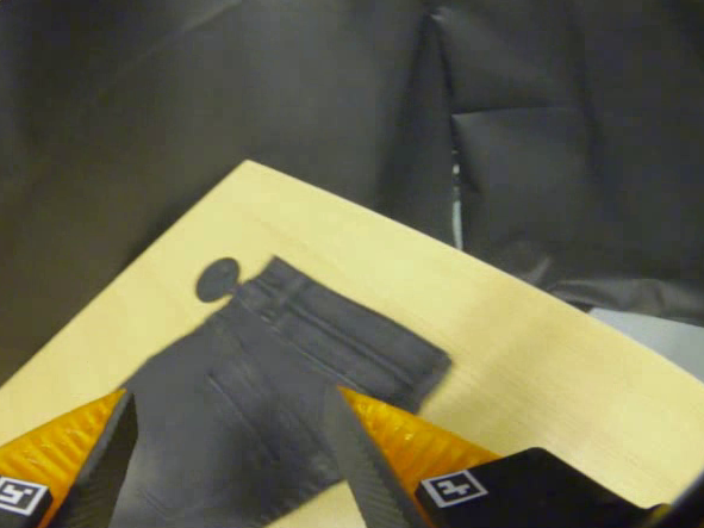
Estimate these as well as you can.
1. quick q: the spot at <150, 18> under 600 millimetres from the cam?
yes
2. Need depth of the spot at <107, 4> from the camera. Use mm.
257 millimetres
3. what is distance between the spot at <285, 113> and the spot at <107, 4>
Use mm.
288 millimetres
4. From this vantage point, how far off is the spot at <141, 331> (mm)?
347 millimetres
5. Does the spot at <285, 113> sit beyond the 1000 millimetres mark from the camera?
no
6. In this picture, how far from the camera is the spot at <263, 25> (mm)?
398 millimetres
7. From the camera, how far is the spot at <153, 329> (mm)?
342 millimetres
